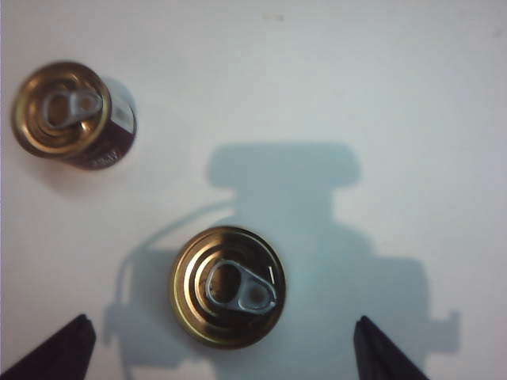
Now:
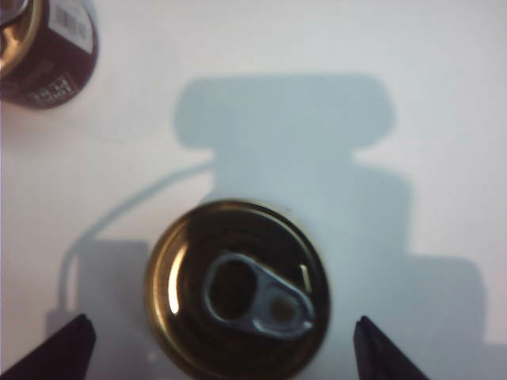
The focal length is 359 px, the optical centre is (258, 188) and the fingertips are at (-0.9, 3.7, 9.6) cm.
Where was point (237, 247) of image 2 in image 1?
[229, 256]
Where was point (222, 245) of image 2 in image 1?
[219, 255]
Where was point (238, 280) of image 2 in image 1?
[229, 277]
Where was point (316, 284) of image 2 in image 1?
[278, 278]
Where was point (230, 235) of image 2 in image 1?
[224, 248]
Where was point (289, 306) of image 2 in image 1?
[261, 293]
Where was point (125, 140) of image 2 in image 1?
[155, 190]
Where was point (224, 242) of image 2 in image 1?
[221, 253]
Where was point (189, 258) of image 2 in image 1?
[198, 263]
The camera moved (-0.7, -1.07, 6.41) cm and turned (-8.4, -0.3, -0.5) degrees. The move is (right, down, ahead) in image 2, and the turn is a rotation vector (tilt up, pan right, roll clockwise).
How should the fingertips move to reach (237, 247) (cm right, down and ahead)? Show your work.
Same point in image 1: (229, 256)
Lens distortion: small
Corrected for the turn = (229, 256) rotated by (8.4, 0.3, 0.5) degrees = (231, 202)
Parallax in y = 202 - 247 = -45 px
Pixels from centre = 202 - 188 = 14 px
Depth = (focal length * move down - pixels from centre * move ahead) / parallax = (359 * (-1.07) - 14 * 6.41) / (-45) = (-384.13 - 89.74) / (-45) = -473.87 / (-45) = 10.5 cm
Right of the camera = (x - centre x) * depth / focal length = (237 - 258) * 10.5 / 359 = -0.6 cm
Down from the camera = (y - centre y) * depth / focal length = (247 - 188) * 10.5 / 359 = 1.7 cm
From the fingertips = (right, down, depth) - fingertips = (-0.6, 1.7, 10.5) - (-0.9, 3.7, 9.6) = (0.3, -2.0, 0.9) cm
Between the fingers? no
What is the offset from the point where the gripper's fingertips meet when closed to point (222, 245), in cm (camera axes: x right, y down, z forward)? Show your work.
Same point in image 1: (219, 255)
Lens distortion: small
Corrected for the turn = (219, 255) rotated by (8.4, 0.3, 0.5) degrees = (221, 201)
Parallax in y = 201 - 245 = -44 px
Pixels from centre = 201 - 188 = 13 px
Depth = (focal length * move down - pixels from centre * move ahead) / parallax = (359 * (-1.07) - 13 * 6.41) / (-44) = (-384.13 - 83.33) / (-44) = -467.46 / (-44) = 10.6 cm
Right of the camera = (x - centre x) * depth / focal length = (222 - 258) * 10.6 / 359 = -1.1 cm
Down from the camera = (y - centre y) * depth / focal length = (245 - 188) * 10.6 / 359 = 1.7 cm
From the fingertips = (right, down, depth) - fingertips = (-1.1, 1.7, 10.6) - (-0.9, 3.7, 9.6) = (-0.2, -2.0, 1.0) cm
Between the fingers? no
